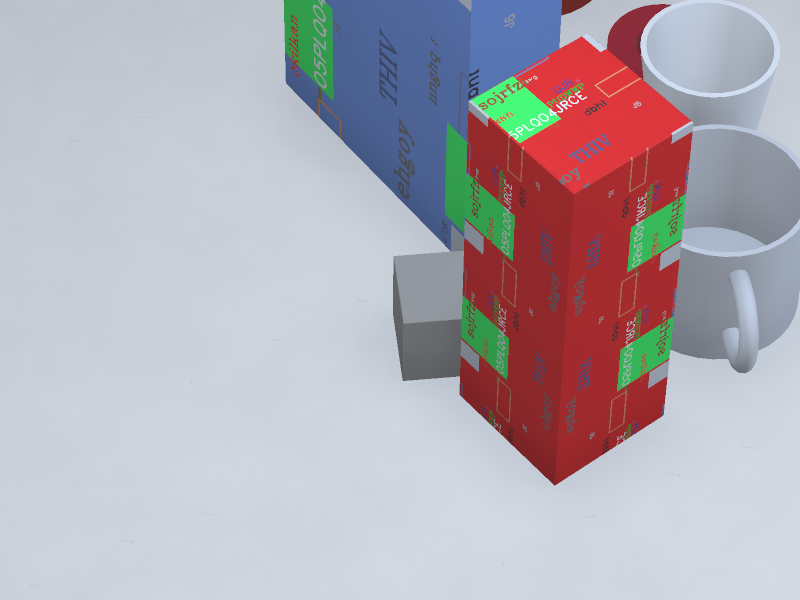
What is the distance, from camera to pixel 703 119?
1.78 meters

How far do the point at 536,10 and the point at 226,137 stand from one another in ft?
0.77

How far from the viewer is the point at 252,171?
1845 mm

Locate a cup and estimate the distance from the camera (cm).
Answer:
(711,61), 183.5 cm

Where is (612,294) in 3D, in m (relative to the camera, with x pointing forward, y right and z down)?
(1.626, 0.100, -0.003)

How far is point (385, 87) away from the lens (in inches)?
70.20

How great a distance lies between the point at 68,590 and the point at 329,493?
0.452 ft

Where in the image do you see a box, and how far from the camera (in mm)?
[571, 255], 1579 mm

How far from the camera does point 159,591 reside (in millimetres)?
1664

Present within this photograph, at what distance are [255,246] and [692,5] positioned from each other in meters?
0.26

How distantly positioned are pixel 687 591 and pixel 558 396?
0.371 feet

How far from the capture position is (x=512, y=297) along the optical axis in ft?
5.40

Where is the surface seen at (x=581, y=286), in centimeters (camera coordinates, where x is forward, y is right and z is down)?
(160.2, 8.4, -0.6)

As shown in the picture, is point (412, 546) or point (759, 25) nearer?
point (412, 546)

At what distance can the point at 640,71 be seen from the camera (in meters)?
1.87

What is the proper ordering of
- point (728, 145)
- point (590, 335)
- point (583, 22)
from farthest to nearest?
point (583, 22) → point (728, 145) → point (590, 335)

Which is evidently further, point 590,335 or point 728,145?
point 728,145

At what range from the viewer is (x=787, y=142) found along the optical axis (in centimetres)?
186.2

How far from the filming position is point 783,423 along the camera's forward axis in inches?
68.30
